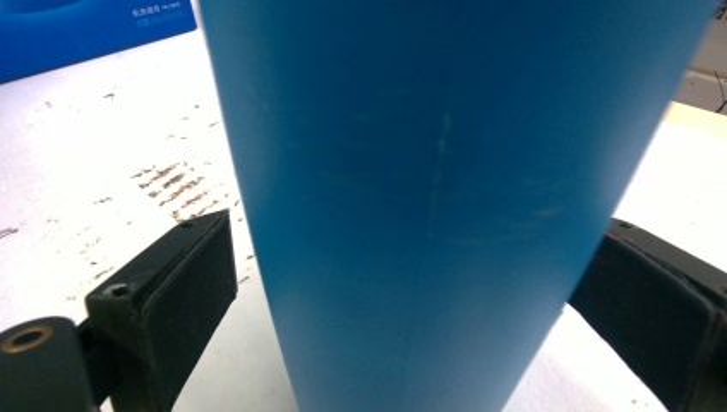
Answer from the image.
Can you measure the surface at x=47, y=181 to the surface at x=573, y=376? In cm, please. Reply in plain English.
The segment joining the surface at x=47, y=181 and the surface at x=573, y=376 has a length of 28.2 cm.
For this image, determine the depth of the surface at x=19, y=236. In cm, please. Reply in plain English.
By my estimate, the surface at x=19, y=236 is 18.4 cm from the camera.
What's the camera depth reading for the surface at x=240, y=282? In cm, please. Reply in plain English.
The camera sees the surface at x=240, y=282 at a depth of 16.4 cm.
At what distance from the camera does the surface at x=573, y=376 appear? In cm, please. Reply in plain English.
The z-distance from the camera to the surface at x=573, y=376 is 13.5 cm.
